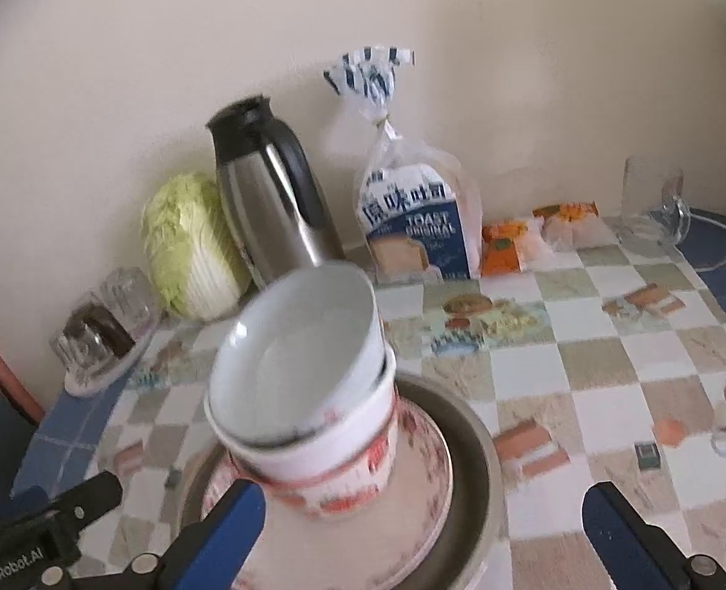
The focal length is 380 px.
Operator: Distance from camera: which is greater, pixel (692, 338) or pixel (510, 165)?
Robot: pixel (510, 165)
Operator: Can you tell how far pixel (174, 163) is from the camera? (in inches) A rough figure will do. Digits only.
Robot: 23
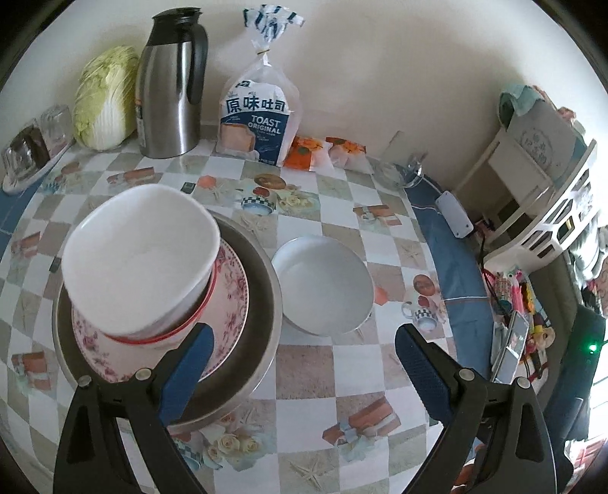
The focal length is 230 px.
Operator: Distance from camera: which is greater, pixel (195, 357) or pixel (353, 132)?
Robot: pixel (353, 132)
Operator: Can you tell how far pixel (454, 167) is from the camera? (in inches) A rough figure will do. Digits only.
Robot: 22
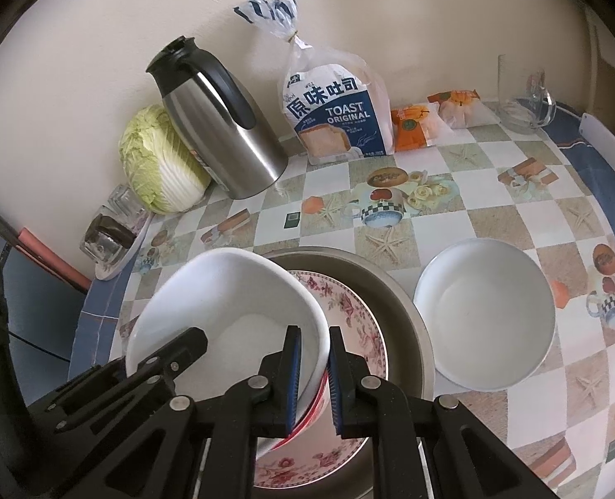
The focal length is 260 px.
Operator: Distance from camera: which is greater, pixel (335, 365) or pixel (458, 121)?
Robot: pixel (458, 121)
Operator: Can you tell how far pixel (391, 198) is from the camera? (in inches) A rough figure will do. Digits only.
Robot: 11
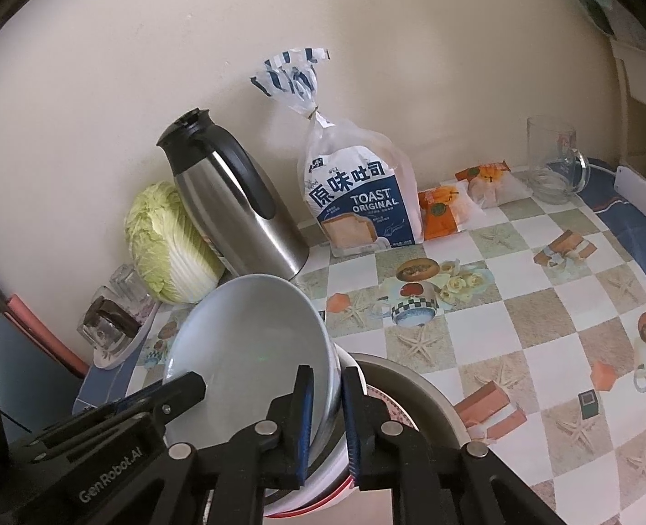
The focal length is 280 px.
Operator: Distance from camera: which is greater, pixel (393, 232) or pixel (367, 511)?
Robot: pixel (393, 232)
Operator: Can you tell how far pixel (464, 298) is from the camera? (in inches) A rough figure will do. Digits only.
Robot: 11
